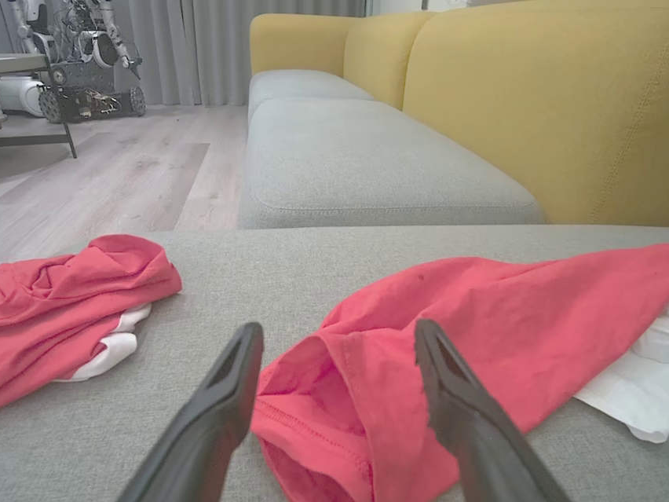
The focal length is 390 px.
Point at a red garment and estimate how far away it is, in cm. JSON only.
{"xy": [501, 331], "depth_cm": 27.1}
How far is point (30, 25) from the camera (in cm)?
255.3
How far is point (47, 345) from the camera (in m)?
0.244
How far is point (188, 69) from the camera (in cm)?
320.3
